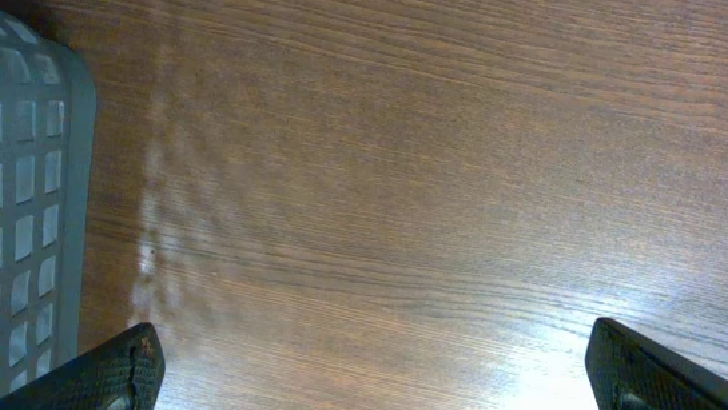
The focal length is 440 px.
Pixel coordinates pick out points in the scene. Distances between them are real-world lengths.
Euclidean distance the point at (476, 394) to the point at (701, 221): 8.1 in
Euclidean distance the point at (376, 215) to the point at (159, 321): 7.8 in
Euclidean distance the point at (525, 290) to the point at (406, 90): 6.6 in
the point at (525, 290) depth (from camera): 12.4 in
